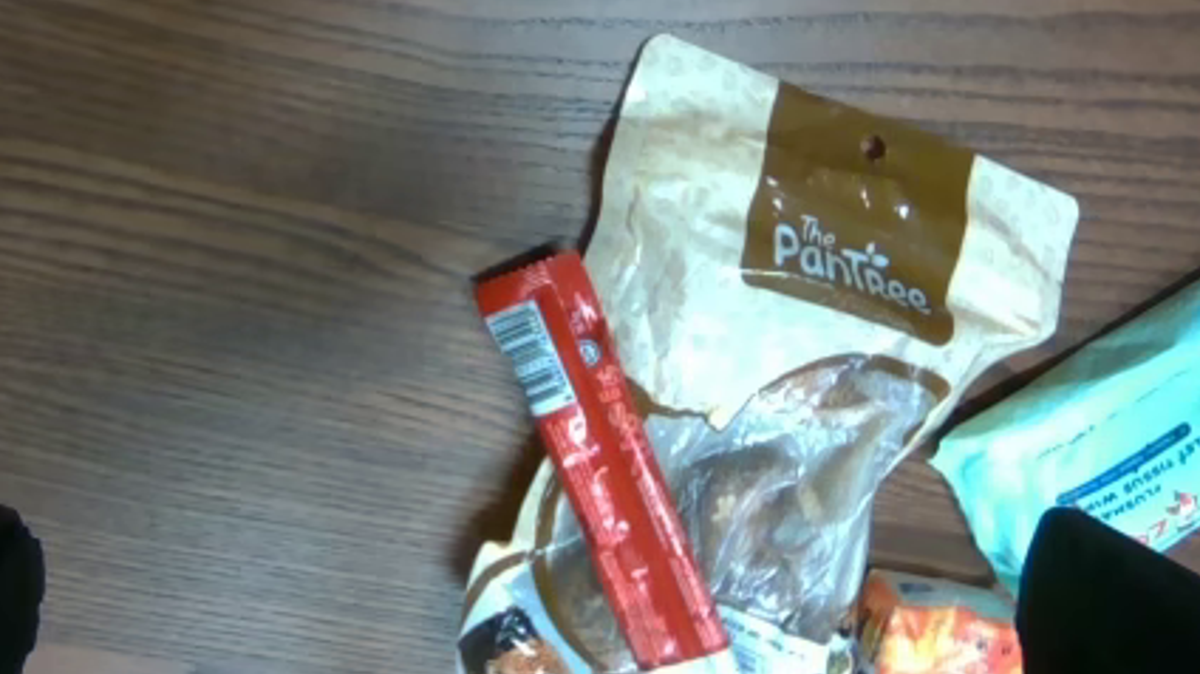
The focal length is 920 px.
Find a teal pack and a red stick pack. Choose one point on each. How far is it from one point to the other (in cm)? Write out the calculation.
Teal pack: at (1187, 406), depth ≈ 29.3 cm
Red stick pack: at (541, 304), depth ≈ 26.9 cm
Gap in the image plane ≈ 21.1 cm
Depth gap = 29.3 - 26.9 = 2.4 cm
Total distance = √(gap in the image plane² + depth gap²) = √(21.1² + 2.4²) = 21.2 cm
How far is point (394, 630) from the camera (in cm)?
30.4
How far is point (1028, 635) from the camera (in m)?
0.09
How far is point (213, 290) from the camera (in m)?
0.27
